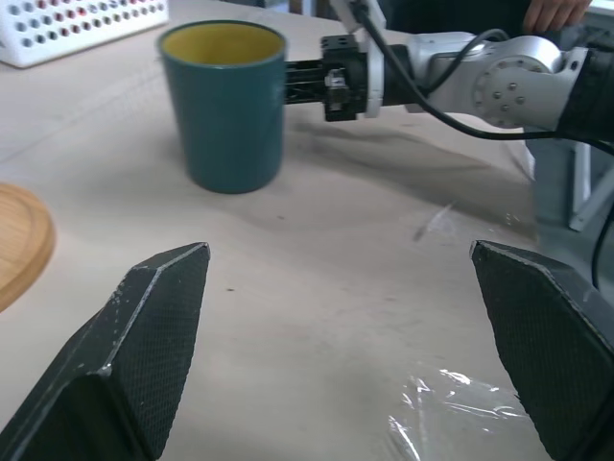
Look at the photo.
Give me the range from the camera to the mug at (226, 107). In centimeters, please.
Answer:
23.1 centimeters
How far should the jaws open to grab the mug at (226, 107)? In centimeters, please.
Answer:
7.0 centimeters
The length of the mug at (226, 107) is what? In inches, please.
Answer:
4.6 inches
